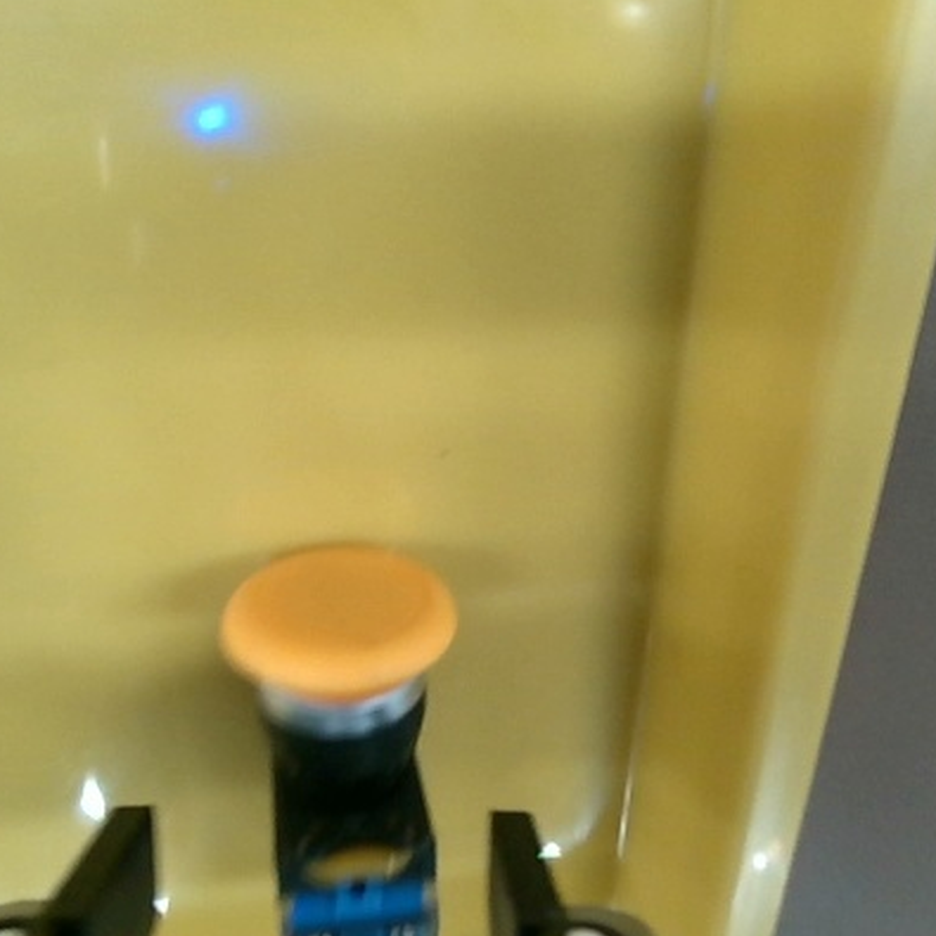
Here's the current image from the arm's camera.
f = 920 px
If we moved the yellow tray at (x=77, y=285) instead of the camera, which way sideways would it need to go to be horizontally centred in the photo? right
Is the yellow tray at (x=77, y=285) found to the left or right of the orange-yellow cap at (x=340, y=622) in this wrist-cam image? left
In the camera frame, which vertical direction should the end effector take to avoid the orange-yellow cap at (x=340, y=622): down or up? down
